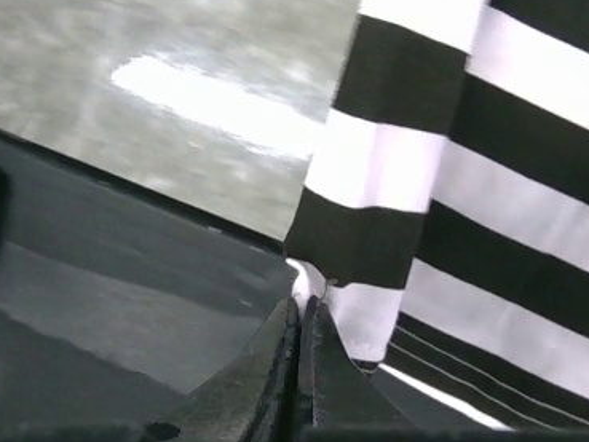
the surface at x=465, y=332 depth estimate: 20.0 cm
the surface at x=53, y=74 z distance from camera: 21.2 cm
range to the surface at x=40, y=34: 20.9 cm
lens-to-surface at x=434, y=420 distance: 21.1 cm
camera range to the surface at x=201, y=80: 20.2 cm
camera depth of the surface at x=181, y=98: 20.5 cm
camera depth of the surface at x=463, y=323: 20.0 cm
